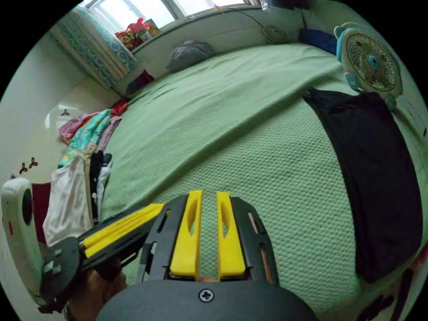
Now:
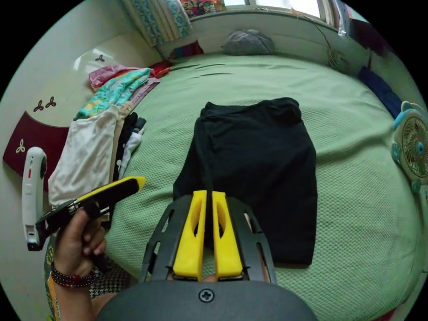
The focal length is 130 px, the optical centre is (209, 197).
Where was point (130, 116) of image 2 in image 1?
[95, 154]
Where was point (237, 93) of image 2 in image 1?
[180, 101]
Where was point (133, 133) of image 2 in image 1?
[102, 168]
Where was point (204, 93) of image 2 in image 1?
[154, 113]
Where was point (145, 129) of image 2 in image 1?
[112, 162]
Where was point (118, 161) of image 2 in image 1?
[94, 194]
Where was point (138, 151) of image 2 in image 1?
[109, 182]
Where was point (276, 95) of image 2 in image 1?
[215, 87]
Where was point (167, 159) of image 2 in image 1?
[129, 178]
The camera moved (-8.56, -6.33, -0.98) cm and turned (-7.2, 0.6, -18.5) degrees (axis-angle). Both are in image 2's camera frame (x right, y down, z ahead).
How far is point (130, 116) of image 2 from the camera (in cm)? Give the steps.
Match in image 1: (95, 154)
Lens distortion: too large to triangulate
Depth ≈ 31.7 cm
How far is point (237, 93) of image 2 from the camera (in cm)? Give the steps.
Match in image 1: (180, 101)
Lens distortion: too large to triangulate
Depth ≈ 37.7 cm
